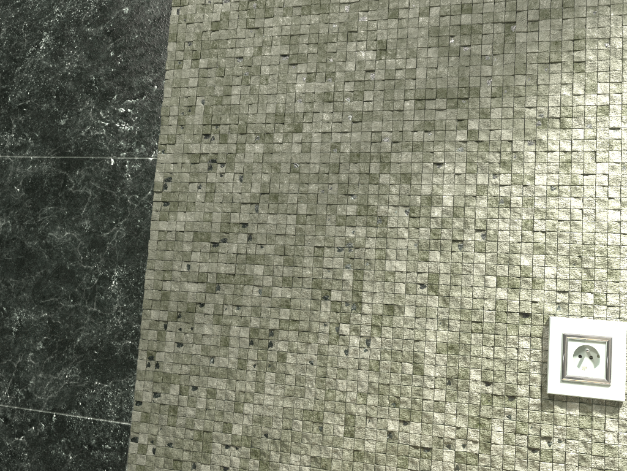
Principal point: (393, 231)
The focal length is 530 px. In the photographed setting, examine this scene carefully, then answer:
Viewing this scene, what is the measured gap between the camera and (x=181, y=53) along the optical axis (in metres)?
1.15

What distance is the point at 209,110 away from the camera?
1.12 m

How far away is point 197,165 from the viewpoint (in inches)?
43.8

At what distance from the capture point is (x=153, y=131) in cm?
115

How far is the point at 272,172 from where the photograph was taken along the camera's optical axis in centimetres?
107

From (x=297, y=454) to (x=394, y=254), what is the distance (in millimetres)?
414

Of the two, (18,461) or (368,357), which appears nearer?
(368,357)

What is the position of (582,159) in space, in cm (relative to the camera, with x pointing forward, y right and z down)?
(94, 33, -13)

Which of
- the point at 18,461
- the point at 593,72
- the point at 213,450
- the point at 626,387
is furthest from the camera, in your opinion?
the point at 18,461

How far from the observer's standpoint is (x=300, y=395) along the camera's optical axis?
101 centimetres

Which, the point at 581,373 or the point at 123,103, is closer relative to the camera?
the point at 581,373

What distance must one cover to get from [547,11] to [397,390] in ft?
2.44

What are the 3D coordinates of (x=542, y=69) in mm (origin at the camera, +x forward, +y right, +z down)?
(971, 271, -293)

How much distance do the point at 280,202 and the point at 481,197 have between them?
394mm

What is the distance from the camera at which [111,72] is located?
1.19m

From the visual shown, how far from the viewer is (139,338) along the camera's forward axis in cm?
110

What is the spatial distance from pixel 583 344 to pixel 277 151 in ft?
2.22

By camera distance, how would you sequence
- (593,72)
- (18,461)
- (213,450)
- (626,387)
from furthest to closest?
1. (18,461)
2. (213,450)
3. (593,72)
4. (626,387)

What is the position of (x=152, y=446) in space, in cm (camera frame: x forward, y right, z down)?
(107, -48, 43)

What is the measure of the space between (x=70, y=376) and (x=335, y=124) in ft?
2.53

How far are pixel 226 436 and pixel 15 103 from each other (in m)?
0.91

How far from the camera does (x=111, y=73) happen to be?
1.19 meters

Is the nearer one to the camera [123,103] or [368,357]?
[368,357]
